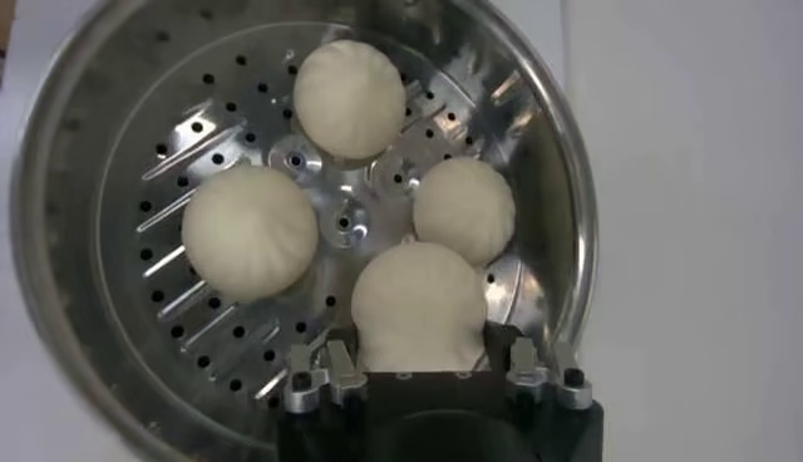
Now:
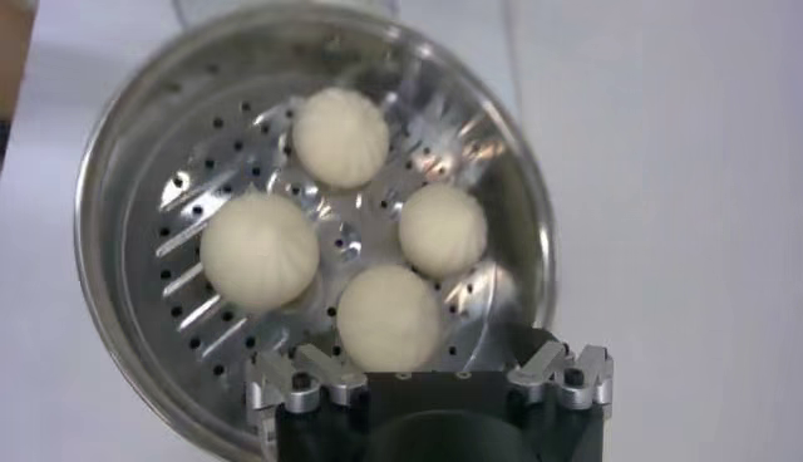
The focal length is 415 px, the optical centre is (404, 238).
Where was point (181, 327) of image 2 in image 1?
[162, 313]
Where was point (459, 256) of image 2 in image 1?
[481, 244]
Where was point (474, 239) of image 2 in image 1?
[500, 224]
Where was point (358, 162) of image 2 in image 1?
[367, 129]
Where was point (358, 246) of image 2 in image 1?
[364, 229]
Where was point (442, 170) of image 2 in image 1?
[469, 140]
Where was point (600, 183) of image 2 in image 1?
[651, 157]
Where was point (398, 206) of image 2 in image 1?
[414, 182]
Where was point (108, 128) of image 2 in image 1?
[57, 85]
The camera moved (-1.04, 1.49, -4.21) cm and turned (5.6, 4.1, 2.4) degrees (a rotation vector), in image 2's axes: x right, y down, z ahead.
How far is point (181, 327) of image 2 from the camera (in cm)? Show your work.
In image 1: (162, 313)
Lens distortion: small
Without the rotation = (162, 313) rotated by (-5.6, -4.1, -2.4) degrees = (118, 372)
Parallax in x = 118 - 181 = -63 px
Pixels from centre = 118 - 404 = -286 px
Depth = (focal length × move right - pixels from centre × move ahead) / parallax = (415 × (-1.04) - (-286) × (-4.21)) / (-63) = (-431.6 - 1204.06) / (-63) = -1635.66 / (-63) = 26.0 cm
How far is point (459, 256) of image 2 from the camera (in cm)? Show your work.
In image 1: (481, 244)
Lens distortion: small
Without the rotation = (481, 244) rotated by (-5.6, -4.1, -2.4) degrees = (452, 282)
Parallax in y = 282 - 256 = 26 px
Pixels from centre = 282 - 238 = 44 px
Depth = (focal length × move down - pixels from centre × move ahead) / parallax = (415 × 1.49 - 44 × (-4.21)) / 26 = (618.35 - (-185.24)) / 26 = 803.59 / 26 = 30.9 cm
